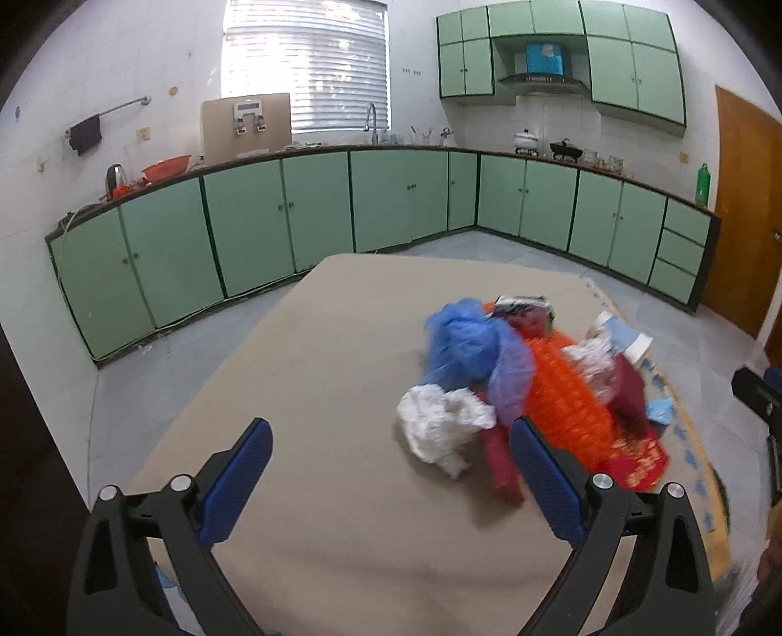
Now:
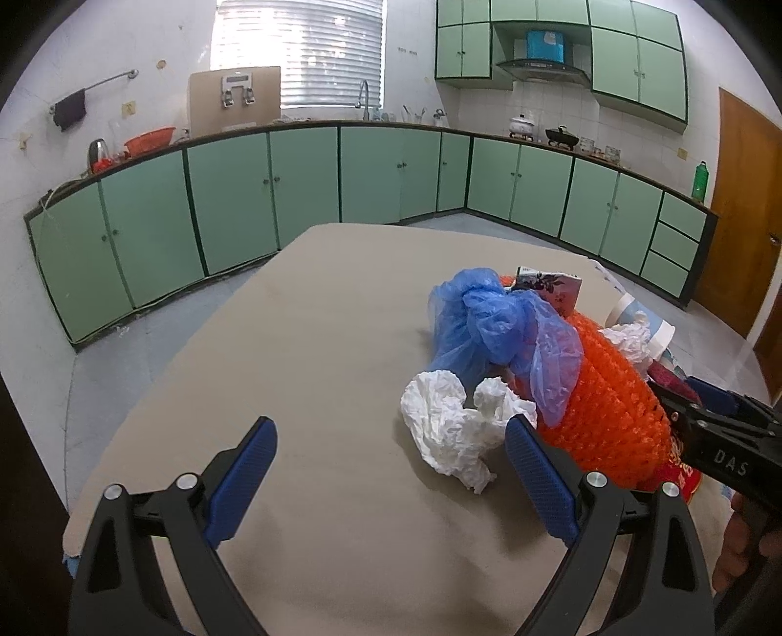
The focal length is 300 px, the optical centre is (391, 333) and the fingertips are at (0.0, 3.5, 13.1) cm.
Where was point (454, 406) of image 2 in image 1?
[438, 411]
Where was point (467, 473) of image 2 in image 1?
[445, 461]
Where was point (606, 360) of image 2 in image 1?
[558, 373]
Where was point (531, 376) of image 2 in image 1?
[489, 387]
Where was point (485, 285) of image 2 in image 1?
[463, 317]
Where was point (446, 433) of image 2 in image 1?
[428, 430]
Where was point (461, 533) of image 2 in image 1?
[440, 510]
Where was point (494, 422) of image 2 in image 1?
[461, 421]
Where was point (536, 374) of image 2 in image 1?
[494, 385]
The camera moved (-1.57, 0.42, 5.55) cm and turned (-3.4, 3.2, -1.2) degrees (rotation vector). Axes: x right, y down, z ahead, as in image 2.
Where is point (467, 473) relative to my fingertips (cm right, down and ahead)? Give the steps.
Match in image 1: (445, 461)
Lens distortion: large, but it has little effect on this depth
With the camera's turn undone = (445, 461) rotated by (3.4, -3.2, 1.2) degrees = (424, 440)
Shift in x = 424 - 467 = -43 px
Pixels from centre = 424 - 391 = 33 px
Depth = (focal length * move right - pixels from centre * move ahead) / shift = (300 * (-1.57) - 33 * 5.55) / (-43) = (-471 - 183.15) / (-43) = -654.15 / (-43) = 15.2 cm
Right of the camera ≈ 4.3 cm
Down from the camera ≈ 7.9 cm
Offset = (right, down, depth) - fingertips = (4.3, 7.9, 15.2) - (0.0, 3.5, 13.1) = (4.3, 4.4, 2.1) cm
If I closed now, would that point be between the fingertips? no
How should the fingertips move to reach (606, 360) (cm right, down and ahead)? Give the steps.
Match in image 1: (558, 373)
Lens distortion: too large to triangulate
Estimated depth ≈ 13.6 cm
Right of the camera ≈ 12.0 cm
Down from the camera ≈ 1.5 cm
Offset = (right, down, depth) - fingertips = (12.0, 1.5, 13.6) - (0.0, 3.5, 13.1) = (12.0, -2.0, 0.5) cm
If I closed now, would that point be between the fingertips? no
